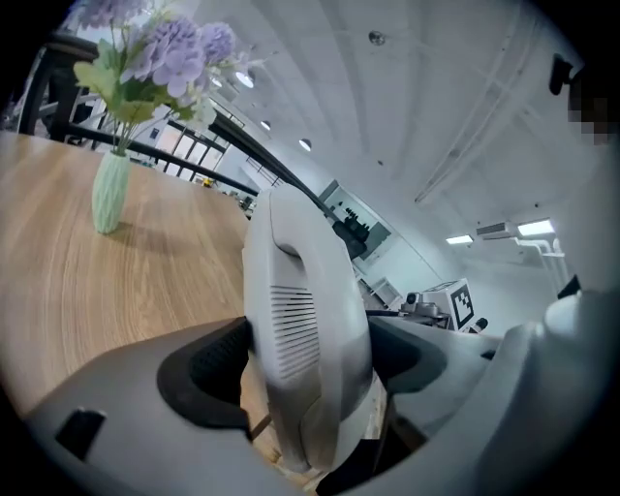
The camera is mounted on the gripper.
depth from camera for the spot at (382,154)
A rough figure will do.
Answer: The camera is separated from the spot at (382,154) by 3.7 metres.
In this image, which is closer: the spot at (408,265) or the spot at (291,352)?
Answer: Between the spot at (408,265) and the spot at (291,352), the one more in the foreground is the spot at (291,352).
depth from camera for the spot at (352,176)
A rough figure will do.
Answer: Looking through the camera, the spot at (352,176) is about 4.9 metres away.
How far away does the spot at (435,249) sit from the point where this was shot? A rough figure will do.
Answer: The spot at (435,249) lies at roughly 4.0 metres from the camera.
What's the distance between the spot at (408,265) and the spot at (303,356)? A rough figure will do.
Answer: The spot at (408,265) and the spot at (303,356) sit about 5.5 metres from each other.
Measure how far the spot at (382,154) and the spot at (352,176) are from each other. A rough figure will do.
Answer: The spot at (352,176) lies at a distance from the spot at (382,154) of about 1.4 metres.
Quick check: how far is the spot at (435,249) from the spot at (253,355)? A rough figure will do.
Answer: Measured in 3D, the distance from the spot at (435,249) to the spot at (253,355) is 5.8 metres.
